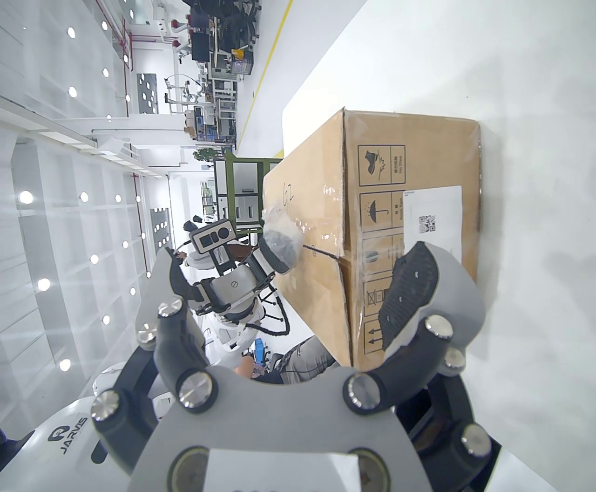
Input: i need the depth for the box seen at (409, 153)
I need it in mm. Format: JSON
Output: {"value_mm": 190}
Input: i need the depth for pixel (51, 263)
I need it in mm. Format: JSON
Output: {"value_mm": 3780}
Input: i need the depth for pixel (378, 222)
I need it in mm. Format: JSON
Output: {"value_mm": 188}
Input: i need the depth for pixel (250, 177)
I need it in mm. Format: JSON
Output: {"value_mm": 2032}
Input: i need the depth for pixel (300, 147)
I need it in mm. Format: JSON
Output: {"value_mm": 257}
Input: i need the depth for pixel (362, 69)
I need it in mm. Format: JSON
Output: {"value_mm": 373}
